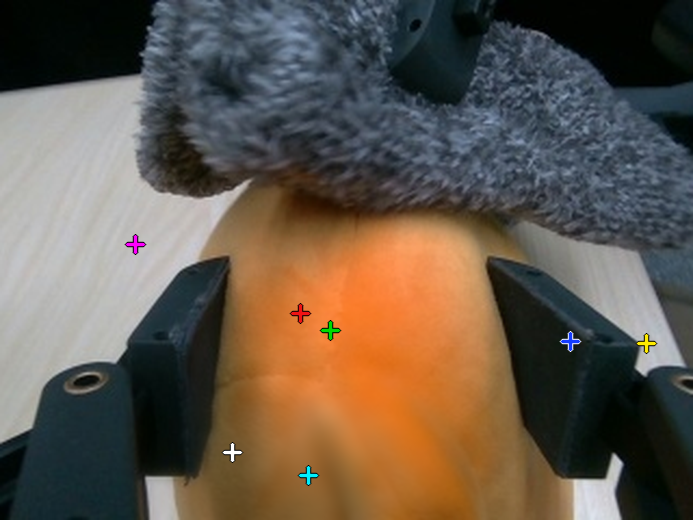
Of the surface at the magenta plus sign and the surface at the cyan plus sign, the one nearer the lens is the surface at the cyan plus sign.
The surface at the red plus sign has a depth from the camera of 8.3 cm.
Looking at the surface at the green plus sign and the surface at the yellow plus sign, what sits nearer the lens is the surface at the green plus sign.
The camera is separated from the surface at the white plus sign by 7.6 cm.
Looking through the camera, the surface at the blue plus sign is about 7.2 cm away.
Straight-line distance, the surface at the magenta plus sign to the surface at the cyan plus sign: 25.4 cm.
